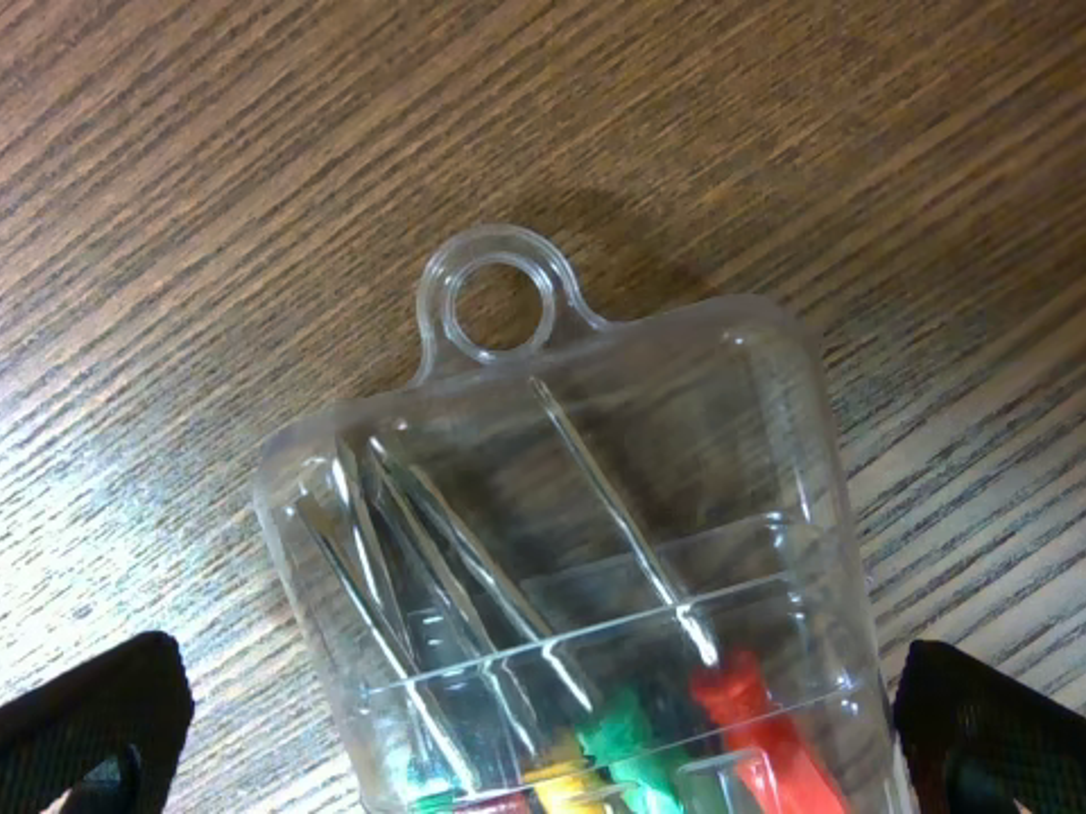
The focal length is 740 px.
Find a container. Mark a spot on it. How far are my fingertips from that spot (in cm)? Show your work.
Where the fingertips would meet: pixel (543, 674), depth ≈ 9.5 cm
Container: pixel (559, 534), depth ≈ 10.9 cm
Forward = object depth − fingertip depth = 10.9 − 9.5 = 1.4 cm
Right of the fingertips ≈ 0.2 cm
Down from the fingertips ≈ -1.6 cm
Straight-line distance = √(forward² + right² + down²) = √(1.4² + 0.2² + (-1.6)²) = 2.1 cm
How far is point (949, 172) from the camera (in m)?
0.102
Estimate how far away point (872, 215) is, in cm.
10.3
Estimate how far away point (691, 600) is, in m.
0.109
